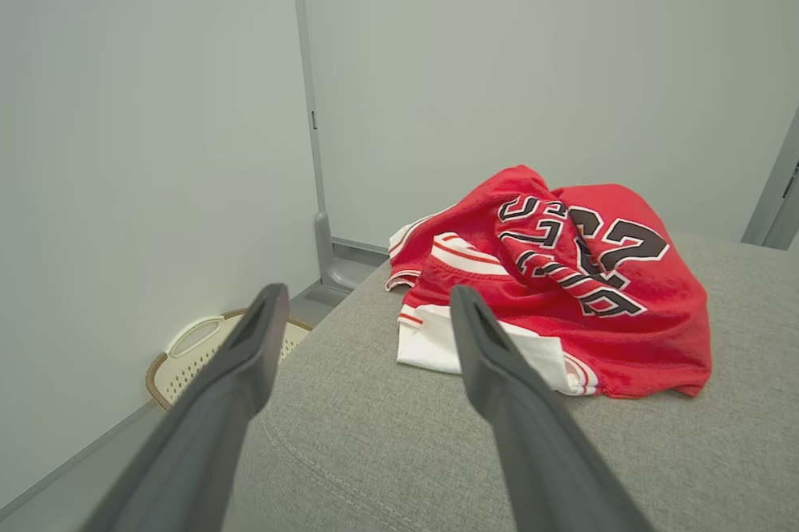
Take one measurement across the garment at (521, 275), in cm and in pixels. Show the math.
Actual size ≈ 27.9 cm
Edges: (390, 252), (706, 309)
Apparent size = sqrt((706 - 390)^2 + (309 - 252)^2) = 321 px
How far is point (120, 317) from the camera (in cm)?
55.8
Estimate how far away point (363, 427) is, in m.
0.272
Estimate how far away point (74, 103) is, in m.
0.450
